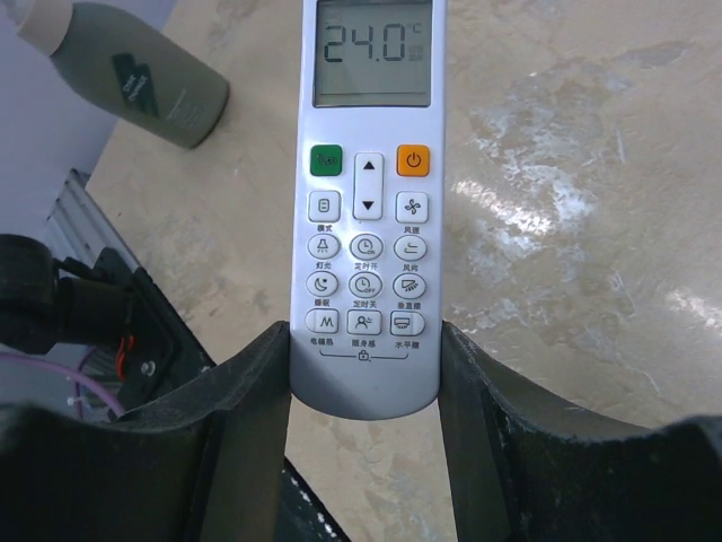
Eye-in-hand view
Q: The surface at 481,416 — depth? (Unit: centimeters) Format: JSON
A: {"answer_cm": 8.2}
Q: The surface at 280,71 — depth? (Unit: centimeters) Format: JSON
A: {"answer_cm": 40.8}
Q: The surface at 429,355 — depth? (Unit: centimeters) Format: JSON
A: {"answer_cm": 13.1}
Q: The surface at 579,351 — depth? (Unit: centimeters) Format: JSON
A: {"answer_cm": 22.4}
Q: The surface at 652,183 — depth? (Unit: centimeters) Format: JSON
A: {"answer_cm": 22.1}
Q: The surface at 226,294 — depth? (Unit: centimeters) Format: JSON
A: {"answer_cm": 38.7}
